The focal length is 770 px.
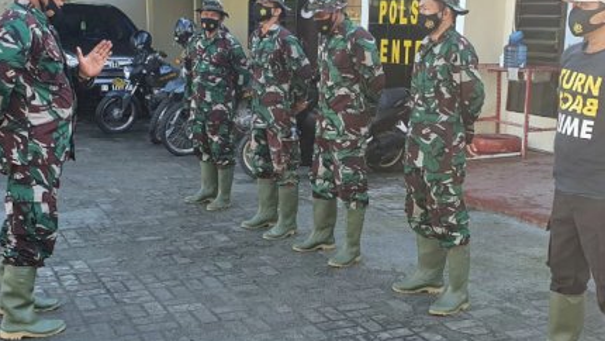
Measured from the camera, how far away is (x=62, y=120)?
153 inches

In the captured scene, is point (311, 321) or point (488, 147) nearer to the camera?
point (311, 321)

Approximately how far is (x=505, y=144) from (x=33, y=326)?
5689mm

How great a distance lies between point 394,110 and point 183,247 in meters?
3.21

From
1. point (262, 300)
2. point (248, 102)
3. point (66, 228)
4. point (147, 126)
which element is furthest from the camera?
point (147, 126)

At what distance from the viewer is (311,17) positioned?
501 centimetres

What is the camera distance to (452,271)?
4298 millimetres

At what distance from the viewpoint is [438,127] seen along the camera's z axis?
13.9 ft

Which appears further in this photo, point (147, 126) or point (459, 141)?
point (147, 126)

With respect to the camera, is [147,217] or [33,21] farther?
[147,217]

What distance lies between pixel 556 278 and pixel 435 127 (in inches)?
44.4

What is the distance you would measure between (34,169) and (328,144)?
200cm

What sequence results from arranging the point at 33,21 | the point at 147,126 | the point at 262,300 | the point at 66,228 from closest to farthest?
1. the point at 33,21
2. the point at 262,300
3. the point at 66,228
4. the point at 147,126

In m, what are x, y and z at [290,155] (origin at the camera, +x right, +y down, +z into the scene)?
(-0.09, -0.11, 5.68)

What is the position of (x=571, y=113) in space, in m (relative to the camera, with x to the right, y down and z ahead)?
(1.15, -0.24, 3.27)

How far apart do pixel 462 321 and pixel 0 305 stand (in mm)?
2402

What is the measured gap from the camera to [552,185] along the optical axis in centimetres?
702

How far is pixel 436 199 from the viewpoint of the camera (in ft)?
13.9

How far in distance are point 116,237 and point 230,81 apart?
160 cm

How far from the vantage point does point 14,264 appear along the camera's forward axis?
12.7 ft

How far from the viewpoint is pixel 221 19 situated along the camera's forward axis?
6.35 m

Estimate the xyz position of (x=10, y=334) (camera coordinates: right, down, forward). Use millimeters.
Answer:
(-1445, 811, 3858)

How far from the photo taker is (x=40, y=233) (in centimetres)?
384
